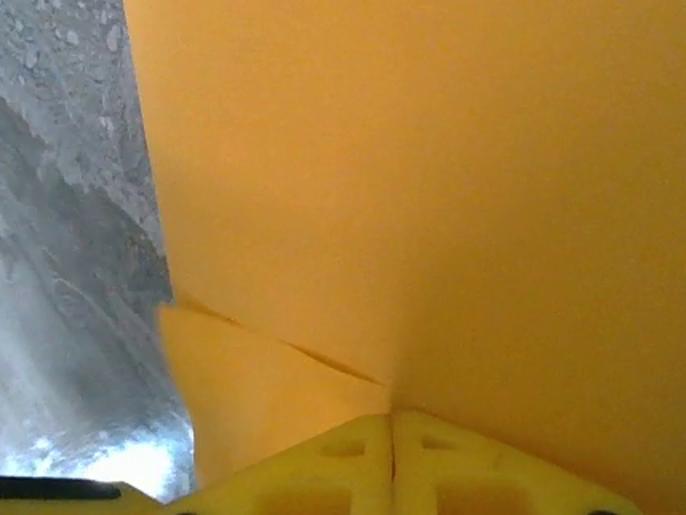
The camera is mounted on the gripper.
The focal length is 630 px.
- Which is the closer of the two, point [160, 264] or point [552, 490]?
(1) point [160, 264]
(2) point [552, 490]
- (2)
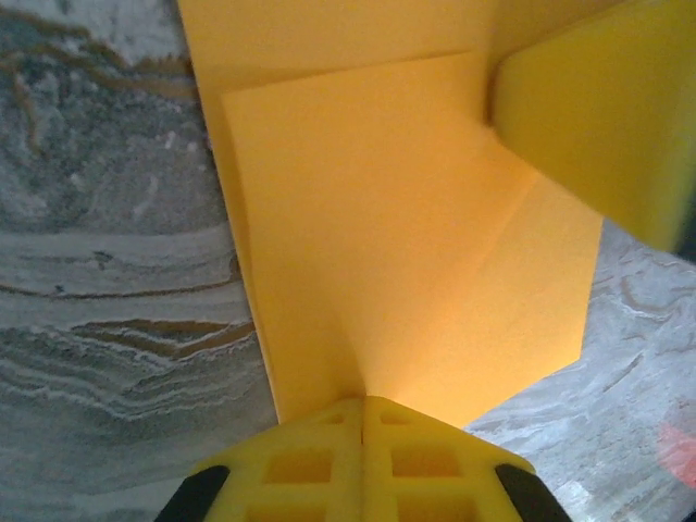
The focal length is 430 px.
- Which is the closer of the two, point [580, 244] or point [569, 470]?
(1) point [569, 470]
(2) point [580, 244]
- (2)
